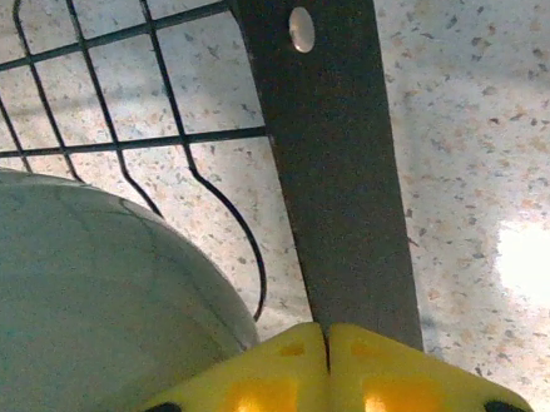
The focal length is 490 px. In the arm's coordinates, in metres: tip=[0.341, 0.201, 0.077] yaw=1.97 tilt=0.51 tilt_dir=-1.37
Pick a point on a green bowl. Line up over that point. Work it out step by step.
Green bowl: at (48, 313)
Going straight down, the gripper lands at: (439, 209)
Error right in the image ≈ -0.027 m
Error up in the image ≈ 0.022 m, ignoring height (the point only appears below the landing spot because of the viewpoint)
Image right, in the arm's axes = (cos(yaw), sin(yaw)) = (cos(1.97), sin(1.97)) = (-0.389, 0.921)
Image up, in the arm's axes = (-sin(yaw), cos(yaw)) = (-0.921, -0.389)
Move = error right × image right + error up × image up = -0.027 × (-0.389, 0.921) + 0.022 × (-0.921, -0.389) = (-0.010, -0.033) m
Goal = tip + move = (0.341, 0.201) + (-0.010, -0.033) = (0.331, 0.168) m
Length of the move = √((-0.010)² + (-0.033)²) = 0.034 m
Lined up to begin with (within 0.02 m)? 0.034 ≥ 0.02, so no
